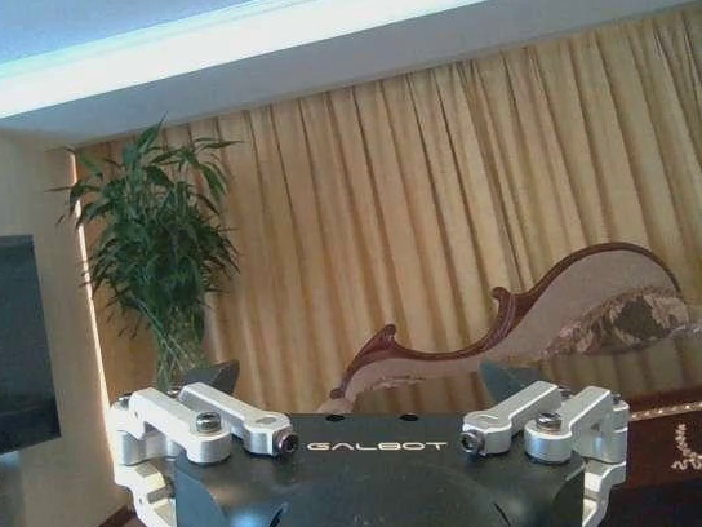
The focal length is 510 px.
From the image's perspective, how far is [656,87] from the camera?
9.922ft

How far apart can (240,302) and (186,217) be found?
83.5cm

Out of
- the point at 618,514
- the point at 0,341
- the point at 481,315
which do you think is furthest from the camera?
the point at 481,315

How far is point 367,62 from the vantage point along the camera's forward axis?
2.730 metres

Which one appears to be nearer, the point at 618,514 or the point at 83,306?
the point at 618,514

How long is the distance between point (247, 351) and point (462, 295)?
132.3cm

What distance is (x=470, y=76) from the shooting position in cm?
310.4

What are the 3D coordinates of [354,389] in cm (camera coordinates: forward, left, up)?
(241.3, -1.4, -59.3)

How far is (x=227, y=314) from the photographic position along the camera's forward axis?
3.104 metres

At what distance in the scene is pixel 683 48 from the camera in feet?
9.927

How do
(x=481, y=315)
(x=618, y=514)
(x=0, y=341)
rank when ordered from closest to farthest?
(x=618, y=514) → (x=0, y=341) → (x=481, y=315)

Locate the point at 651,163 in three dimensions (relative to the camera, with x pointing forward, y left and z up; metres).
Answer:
(2.988, -1.750, 0.585)

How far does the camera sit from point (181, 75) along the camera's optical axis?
2.409m

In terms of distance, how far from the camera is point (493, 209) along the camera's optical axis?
2986 millimetres

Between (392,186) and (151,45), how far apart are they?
1.515 m

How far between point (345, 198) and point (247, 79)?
0.897m

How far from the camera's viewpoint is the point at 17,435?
2.153 metres

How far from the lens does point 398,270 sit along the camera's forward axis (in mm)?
3048

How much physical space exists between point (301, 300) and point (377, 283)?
471 millimetres

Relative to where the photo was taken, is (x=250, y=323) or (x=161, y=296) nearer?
(x=161, y=296)

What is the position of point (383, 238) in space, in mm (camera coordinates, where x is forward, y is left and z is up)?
(3080, -197, 153)

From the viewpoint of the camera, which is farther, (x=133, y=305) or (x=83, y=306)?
(x=83, y=306)

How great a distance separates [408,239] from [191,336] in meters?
1.357
